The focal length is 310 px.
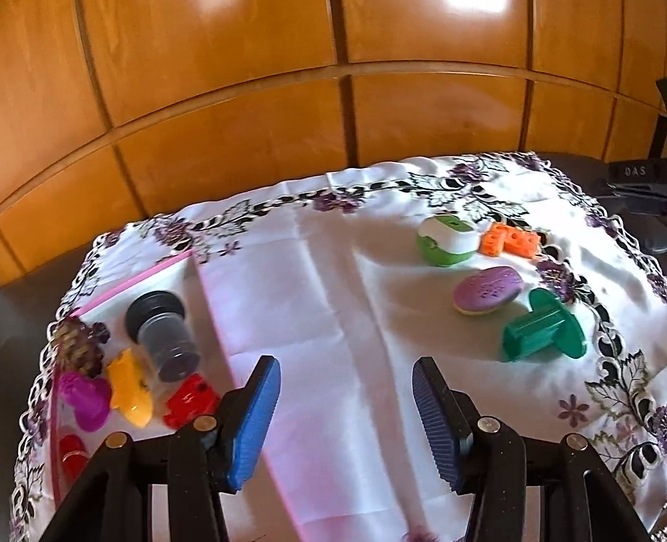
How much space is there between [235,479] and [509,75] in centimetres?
69.0

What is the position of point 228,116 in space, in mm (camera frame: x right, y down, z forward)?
(-164, -238, 422)

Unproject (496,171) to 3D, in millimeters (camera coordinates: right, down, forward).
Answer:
(259, -162, 437)

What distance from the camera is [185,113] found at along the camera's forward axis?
399 millimetres

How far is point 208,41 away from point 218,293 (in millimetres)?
363

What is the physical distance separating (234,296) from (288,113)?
312 millimetres

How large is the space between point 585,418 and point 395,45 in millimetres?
536

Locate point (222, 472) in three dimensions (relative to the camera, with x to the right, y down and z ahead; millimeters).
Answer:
(-27, 48, 60)

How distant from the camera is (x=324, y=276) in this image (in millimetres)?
302

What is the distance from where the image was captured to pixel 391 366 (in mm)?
224

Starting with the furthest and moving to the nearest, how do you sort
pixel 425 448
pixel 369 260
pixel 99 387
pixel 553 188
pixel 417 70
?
pixel 417 70 → pixel 553 188 → pixel 369 260 → pixel 99 387 → pixel 425 448

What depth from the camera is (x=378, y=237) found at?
34.1cm

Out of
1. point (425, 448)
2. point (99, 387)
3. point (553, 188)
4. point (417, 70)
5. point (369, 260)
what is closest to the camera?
point (425, 448)

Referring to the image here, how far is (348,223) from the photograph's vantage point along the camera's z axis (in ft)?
1.195

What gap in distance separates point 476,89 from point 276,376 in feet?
1.937

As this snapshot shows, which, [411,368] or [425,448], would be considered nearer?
[425,448]

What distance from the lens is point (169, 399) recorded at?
19.4 cm

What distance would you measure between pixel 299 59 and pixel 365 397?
450 mm

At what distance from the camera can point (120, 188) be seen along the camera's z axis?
0.438 meters

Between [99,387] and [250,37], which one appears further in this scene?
[250,37]

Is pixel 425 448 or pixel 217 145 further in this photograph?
pixel 217 145

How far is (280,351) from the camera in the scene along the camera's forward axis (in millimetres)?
241

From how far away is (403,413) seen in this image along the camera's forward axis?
194mm
